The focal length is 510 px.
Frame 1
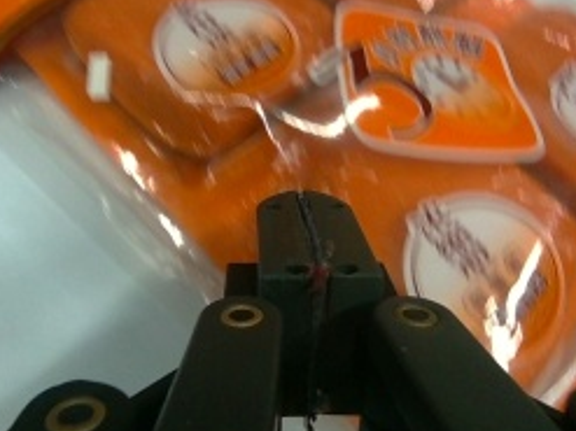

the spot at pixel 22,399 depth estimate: 10 centimetres.
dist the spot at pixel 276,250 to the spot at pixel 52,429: 4 centimetres.
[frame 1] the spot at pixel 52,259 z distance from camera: 12 centimetres.
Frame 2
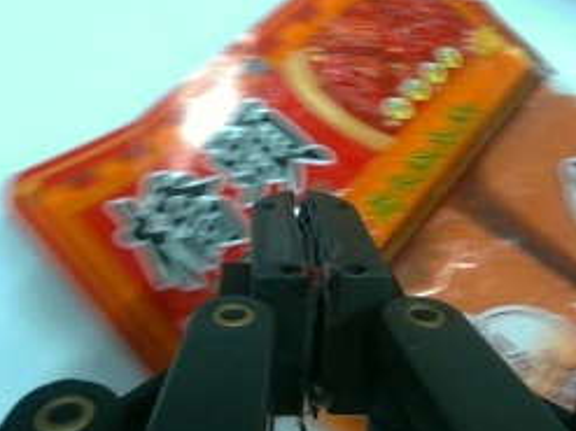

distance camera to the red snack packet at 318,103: 17 centimetres.
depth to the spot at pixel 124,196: 14 centimetres.
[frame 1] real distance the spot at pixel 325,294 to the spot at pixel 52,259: 8 centimetres.
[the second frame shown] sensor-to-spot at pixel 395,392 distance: 7 centimetres.
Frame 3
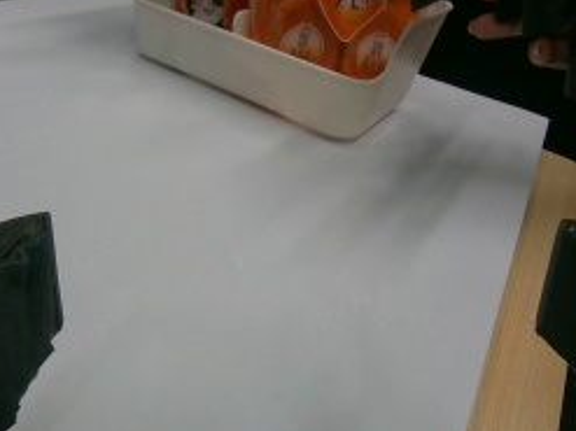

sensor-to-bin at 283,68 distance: 36 centimetres.
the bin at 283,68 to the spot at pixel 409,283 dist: 18 centimetres.
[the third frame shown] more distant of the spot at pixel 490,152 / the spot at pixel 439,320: The spot at pixel 490,152.
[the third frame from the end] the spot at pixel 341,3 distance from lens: 14 centimetres.
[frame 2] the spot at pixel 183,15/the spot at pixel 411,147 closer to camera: The spot at pixel 411,147.
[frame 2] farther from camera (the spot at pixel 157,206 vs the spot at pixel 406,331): The spot at pixel 157,206.
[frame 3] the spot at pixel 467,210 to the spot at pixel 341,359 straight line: 17 centimetres.
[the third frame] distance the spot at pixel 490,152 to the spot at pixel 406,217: 15 centimetres.
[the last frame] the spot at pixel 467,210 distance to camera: 34 centimetres.
